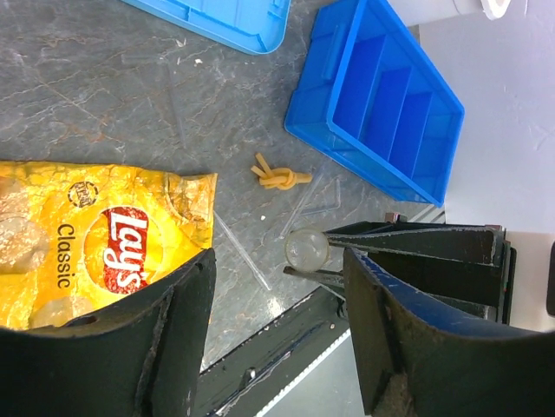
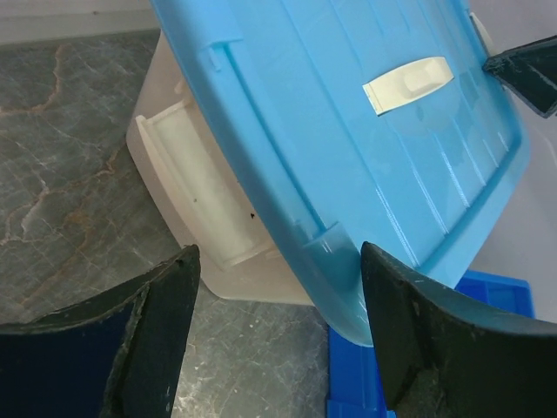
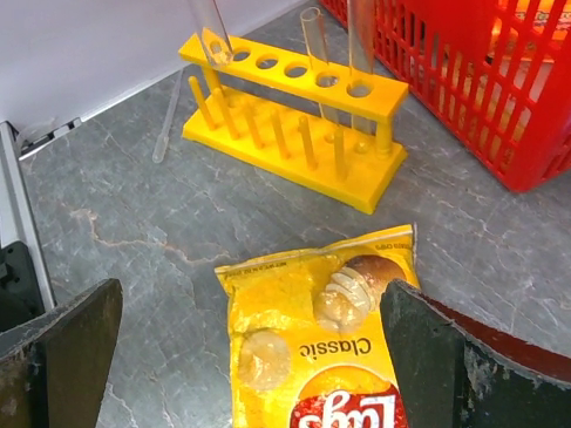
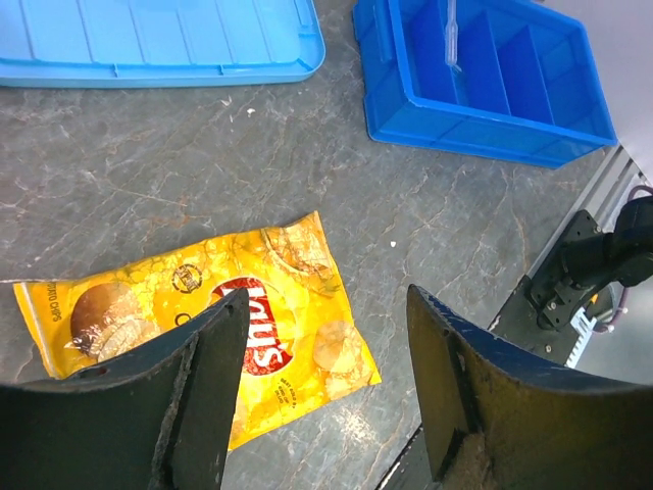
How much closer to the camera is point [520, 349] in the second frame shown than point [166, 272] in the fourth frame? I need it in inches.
10.5 inches
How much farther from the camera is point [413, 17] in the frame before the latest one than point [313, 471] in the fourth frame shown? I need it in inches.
2.8 inches
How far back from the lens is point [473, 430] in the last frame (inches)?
approx. 3.2 inches
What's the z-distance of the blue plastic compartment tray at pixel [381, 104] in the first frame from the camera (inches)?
approx. 22.2 inches
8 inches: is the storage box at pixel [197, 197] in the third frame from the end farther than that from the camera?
no
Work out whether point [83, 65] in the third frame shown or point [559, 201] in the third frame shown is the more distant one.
point [83, 65] in the third frame shown
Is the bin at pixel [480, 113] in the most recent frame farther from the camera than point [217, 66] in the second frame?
yes
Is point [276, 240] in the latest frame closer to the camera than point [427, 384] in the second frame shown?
no
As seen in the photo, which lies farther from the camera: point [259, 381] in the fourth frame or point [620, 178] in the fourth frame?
point [620, 178] in the fourth frame
